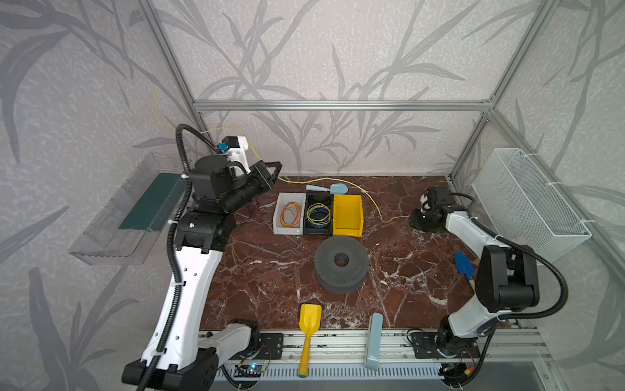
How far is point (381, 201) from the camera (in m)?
1.137
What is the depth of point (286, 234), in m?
1.019
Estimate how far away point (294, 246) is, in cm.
98.3
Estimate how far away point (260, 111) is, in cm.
101.0
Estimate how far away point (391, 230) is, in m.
1.039
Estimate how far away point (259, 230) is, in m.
1.036
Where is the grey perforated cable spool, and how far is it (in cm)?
(355, 270), 84.7 cm
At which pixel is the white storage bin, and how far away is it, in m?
(289, 214), 1.039 m
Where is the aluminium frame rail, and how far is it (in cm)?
(478, 106), 96.7 cm
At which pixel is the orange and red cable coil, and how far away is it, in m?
(290, 216), 1.013 m
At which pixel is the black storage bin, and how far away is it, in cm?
(324, 198), 108.1 cm
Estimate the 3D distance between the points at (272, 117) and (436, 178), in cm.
85.6
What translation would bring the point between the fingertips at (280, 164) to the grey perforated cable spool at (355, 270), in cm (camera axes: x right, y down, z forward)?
22.1, 34.7, 22.6
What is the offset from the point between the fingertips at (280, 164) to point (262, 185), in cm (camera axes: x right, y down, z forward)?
-2.3, 6.0, -8.1
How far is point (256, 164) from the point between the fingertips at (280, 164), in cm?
10.8
